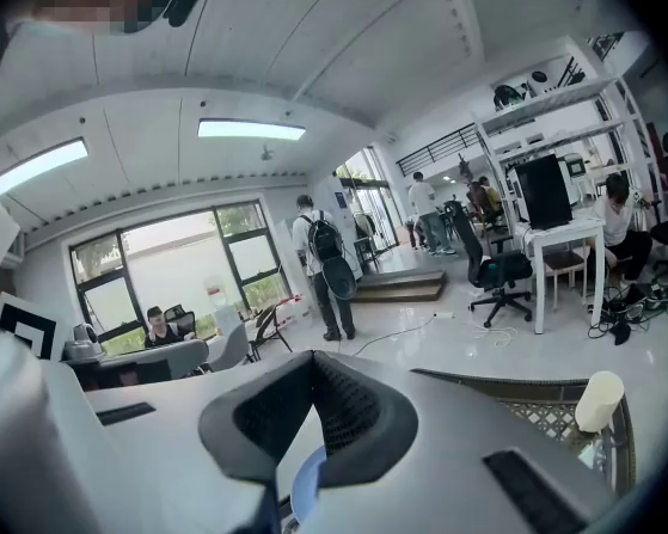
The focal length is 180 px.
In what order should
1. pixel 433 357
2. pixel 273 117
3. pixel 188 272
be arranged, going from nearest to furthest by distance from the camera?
pixel 433 357 → pixel 273 117 → pixel 188 272

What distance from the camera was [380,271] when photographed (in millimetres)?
3845

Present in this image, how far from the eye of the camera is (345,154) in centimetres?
300.9

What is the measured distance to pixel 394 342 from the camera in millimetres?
1748

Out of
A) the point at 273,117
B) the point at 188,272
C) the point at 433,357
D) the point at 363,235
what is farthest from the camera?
the point at 363,235

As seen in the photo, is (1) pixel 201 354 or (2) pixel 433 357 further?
(2) pixel 433 357

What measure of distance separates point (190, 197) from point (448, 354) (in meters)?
3.845

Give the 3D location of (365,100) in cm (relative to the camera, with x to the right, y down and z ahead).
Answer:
(47.0, -225.5, 193.1)

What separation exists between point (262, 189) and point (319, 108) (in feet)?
6.317

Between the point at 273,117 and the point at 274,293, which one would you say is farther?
the point at 274,293

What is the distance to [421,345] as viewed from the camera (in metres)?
1.538

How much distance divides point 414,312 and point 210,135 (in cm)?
294.0

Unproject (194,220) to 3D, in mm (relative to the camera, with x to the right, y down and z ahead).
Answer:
(-2426, -818, 2568)

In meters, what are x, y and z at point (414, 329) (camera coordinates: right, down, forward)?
(0.871, 0.669, 1.835)

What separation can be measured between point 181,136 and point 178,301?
2.442m

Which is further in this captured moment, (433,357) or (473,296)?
(473,296)

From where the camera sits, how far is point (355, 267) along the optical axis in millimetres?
3865

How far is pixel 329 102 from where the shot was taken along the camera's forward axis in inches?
70.70

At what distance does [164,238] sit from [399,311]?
382.2cm

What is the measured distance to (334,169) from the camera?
333.6 centimetres

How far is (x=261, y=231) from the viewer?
3329 millimetres

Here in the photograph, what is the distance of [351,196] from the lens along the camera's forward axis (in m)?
5.105

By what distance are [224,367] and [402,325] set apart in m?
1.831
